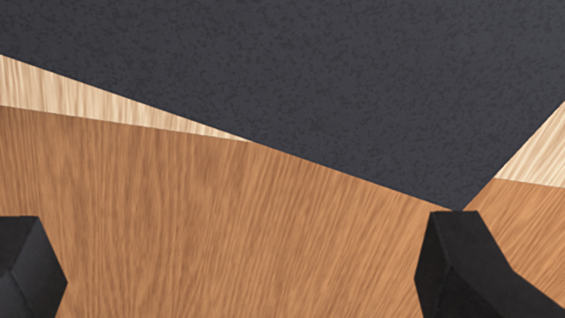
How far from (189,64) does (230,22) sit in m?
0.038

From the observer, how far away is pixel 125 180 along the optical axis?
1.311 m

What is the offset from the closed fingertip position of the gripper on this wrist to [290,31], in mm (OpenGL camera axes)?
(15, 97, -195)

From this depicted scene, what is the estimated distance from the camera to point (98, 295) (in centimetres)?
159.4

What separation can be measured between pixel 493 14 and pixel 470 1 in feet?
0.059

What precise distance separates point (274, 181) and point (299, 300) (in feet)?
1.695

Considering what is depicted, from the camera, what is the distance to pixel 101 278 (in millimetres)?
1545

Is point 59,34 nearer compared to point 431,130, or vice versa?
point 59,34

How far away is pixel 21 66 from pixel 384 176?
0.838 feet

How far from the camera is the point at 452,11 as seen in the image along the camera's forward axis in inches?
12.09

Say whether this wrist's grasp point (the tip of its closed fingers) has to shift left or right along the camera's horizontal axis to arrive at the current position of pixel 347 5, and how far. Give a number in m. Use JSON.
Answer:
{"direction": "right", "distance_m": 0.048}

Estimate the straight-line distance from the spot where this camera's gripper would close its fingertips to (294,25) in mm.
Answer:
217

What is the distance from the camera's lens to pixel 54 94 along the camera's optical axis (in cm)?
33.1

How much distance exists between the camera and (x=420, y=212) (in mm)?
1432

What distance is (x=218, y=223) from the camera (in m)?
1.424

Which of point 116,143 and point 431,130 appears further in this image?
point 116,143

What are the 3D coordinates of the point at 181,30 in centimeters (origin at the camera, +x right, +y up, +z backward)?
(-6.0, 7.6, -30.7)

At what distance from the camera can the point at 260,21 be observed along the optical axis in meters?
0.306

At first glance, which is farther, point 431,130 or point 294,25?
point 431,130

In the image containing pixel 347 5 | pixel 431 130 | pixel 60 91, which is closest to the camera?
pixel 347 5

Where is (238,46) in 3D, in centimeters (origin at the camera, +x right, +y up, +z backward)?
(-2.7, 6.8, -31.5)

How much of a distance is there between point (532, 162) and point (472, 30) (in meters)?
0.128

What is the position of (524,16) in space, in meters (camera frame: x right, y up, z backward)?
(0.146, 0.086, -0.311)

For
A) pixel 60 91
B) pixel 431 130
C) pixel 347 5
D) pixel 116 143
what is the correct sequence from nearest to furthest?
pixel 347 5, pixel 60 91, pixel 431 130, pixel 116 143

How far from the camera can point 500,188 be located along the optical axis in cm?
138.9

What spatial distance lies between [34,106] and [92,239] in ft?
3.912
